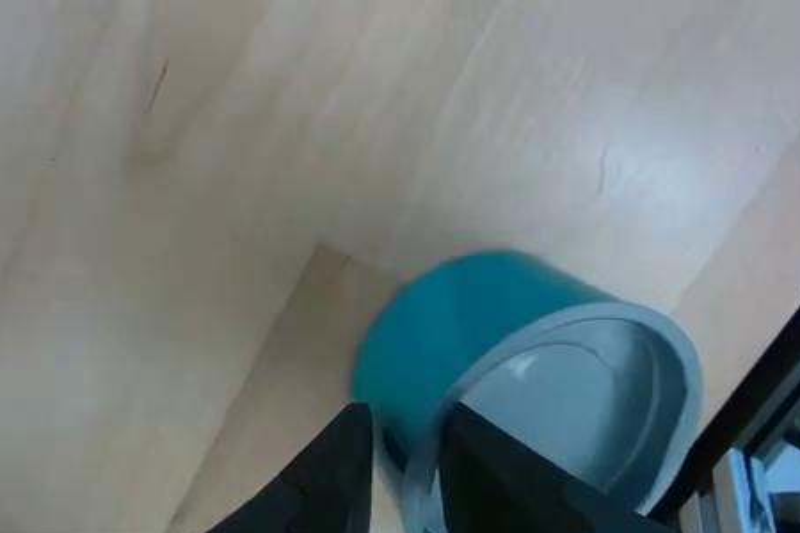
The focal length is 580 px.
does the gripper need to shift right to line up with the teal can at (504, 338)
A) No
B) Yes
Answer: B
